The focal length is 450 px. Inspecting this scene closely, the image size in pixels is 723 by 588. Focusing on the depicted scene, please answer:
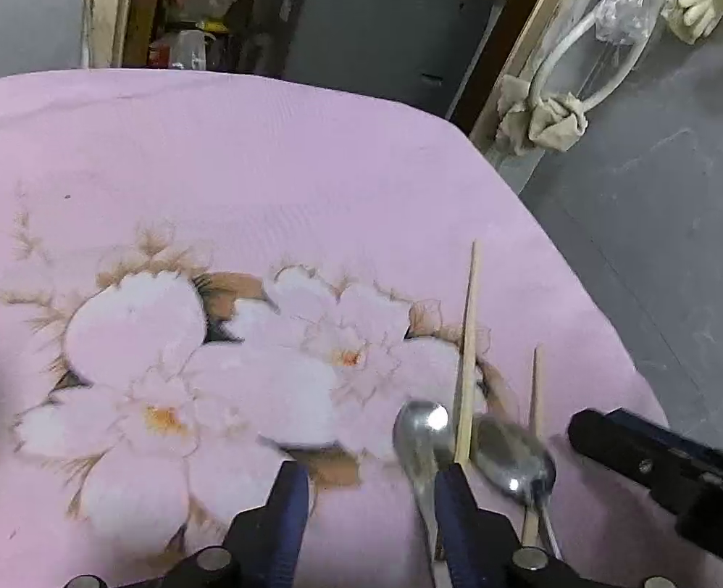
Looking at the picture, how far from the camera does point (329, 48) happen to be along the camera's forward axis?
94.6 cm

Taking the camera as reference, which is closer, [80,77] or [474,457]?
[474,457]

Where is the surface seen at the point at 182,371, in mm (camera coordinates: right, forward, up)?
(-59, 139, -24)

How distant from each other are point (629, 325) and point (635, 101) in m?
0.406

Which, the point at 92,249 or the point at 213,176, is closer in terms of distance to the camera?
the point at 92,249

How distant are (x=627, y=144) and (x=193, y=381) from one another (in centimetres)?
80.7

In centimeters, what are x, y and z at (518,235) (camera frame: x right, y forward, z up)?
(10.7, 29.4, 4.2)

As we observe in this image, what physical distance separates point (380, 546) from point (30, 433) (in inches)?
4.53

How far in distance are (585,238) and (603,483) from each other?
71.0 centimetres

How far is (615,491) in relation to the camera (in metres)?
0.158

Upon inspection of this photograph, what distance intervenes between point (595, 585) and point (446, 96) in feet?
4.190

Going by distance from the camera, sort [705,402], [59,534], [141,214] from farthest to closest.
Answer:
1. [705,402]
2. [141,214]
3. [59,534]

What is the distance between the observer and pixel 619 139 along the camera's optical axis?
683 millimetres

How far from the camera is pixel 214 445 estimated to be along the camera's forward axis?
0.123 m

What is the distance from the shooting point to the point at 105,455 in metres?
0.110

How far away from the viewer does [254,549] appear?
7.5cm

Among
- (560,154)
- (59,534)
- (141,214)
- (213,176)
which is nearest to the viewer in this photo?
(59,534)

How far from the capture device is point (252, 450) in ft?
0.415

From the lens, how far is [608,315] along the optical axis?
2.351ft

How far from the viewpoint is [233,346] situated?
152 mm

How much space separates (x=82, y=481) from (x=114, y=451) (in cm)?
1.4

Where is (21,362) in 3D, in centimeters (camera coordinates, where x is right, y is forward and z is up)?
(-11.9, 12.1, -1.8)

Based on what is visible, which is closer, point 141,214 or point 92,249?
point 92,249
